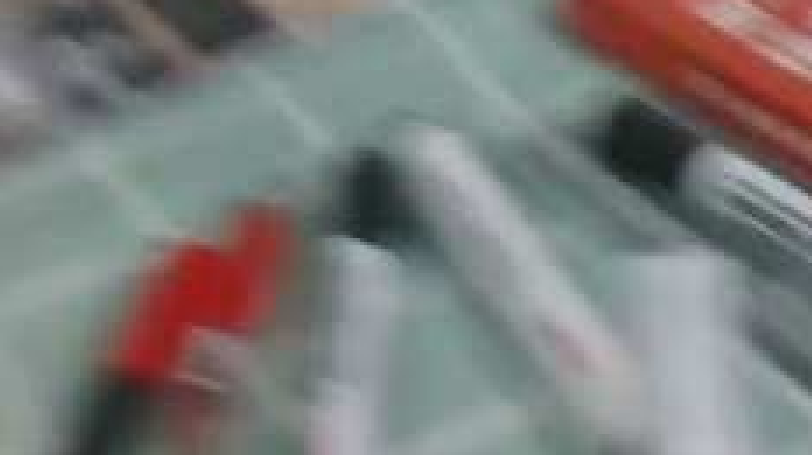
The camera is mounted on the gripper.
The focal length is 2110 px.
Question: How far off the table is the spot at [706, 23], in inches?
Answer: roughly 0.7 inches

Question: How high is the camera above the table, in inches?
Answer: roughly 12.9 inches

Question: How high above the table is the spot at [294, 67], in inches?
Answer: roughly 0.0 inches

